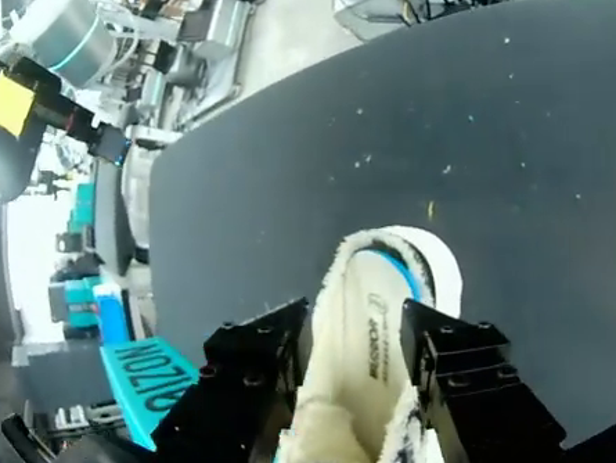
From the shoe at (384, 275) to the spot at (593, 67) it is 18.6 cm.
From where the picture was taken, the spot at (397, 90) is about 18.9 cm away.
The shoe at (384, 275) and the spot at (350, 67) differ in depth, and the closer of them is the shoe at (384, 275).
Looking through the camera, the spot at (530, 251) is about 13.4 cm away.
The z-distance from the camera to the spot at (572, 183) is 11.3 cm.
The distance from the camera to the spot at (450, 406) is 6.0 cm.
